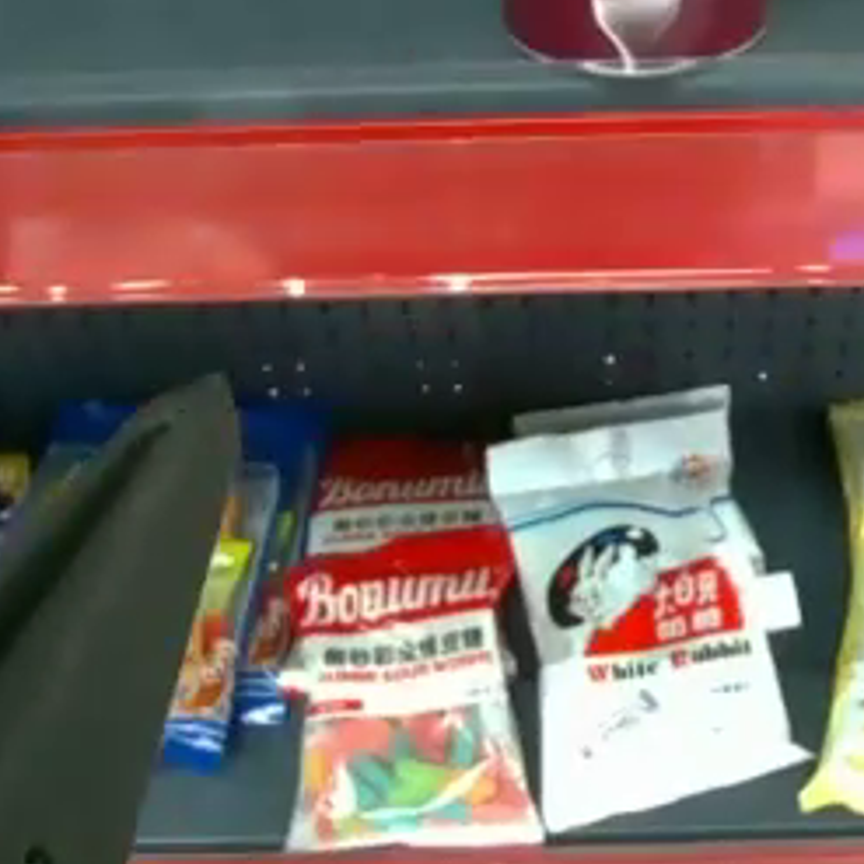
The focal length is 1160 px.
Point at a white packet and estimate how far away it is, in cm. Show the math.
Location: (634, 564)
Opposite edges: (620, 423), (680, 800)
Size in pixels = √((680 − 620)² + (800 − 423)²) = 382 px
Physical size ≈ 21.0 cm
Distance = focal length × physical size ÷ size in pixels = 1160 × 21.0 ÷ 382 = 63.8 cm
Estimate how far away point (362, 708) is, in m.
0.595
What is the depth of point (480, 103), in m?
0.260
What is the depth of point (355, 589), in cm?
62.7
